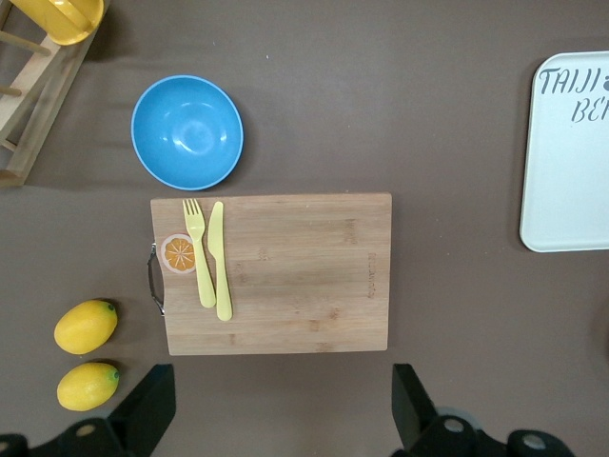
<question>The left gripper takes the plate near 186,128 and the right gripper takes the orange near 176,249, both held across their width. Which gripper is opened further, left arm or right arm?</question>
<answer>left arm</answer>
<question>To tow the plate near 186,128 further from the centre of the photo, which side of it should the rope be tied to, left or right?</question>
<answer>left</answer>
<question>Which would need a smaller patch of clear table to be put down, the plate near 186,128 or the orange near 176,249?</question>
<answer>the orange</answer>
